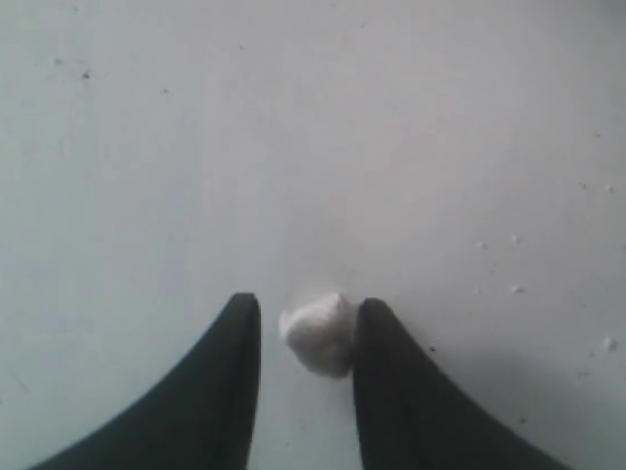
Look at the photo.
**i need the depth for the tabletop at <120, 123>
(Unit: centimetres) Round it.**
approx. 13 centimetres

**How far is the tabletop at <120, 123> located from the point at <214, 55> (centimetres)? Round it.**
approx. 3 centimetres

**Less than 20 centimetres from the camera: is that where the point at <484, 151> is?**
yes

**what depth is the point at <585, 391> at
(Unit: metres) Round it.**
approx. 0.14 metres

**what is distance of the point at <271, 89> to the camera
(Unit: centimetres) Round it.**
approx. 13 centimetres

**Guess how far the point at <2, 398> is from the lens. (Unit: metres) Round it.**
approx. 0.14 metres

